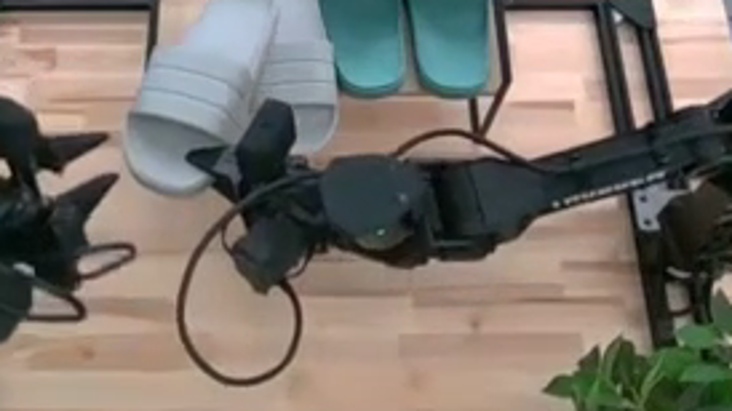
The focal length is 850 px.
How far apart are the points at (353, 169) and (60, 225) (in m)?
0.231
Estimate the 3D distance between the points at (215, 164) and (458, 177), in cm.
20.6
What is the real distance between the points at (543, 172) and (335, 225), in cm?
16.9
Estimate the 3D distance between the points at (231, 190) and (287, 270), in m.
0.088
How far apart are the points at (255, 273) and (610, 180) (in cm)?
28.3
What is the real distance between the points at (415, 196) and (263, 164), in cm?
12.0
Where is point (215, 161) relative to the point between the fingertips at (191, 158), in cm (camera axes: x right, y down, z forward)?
2.3, 0.1, -2.5
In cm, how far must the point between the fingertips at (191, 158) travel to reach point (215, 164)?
3.6
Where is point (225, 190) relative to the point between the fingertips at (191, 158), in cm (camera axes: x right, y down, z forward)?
3.2, 2.8, -1.3
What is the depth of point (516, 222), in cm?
65.8
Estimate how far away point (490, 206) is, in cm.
66.5
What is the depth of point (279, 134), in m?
0.659
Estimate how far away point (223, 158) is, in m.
0.738
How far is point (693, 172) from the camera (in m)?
0.640
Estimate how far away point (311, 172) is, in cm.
71.2
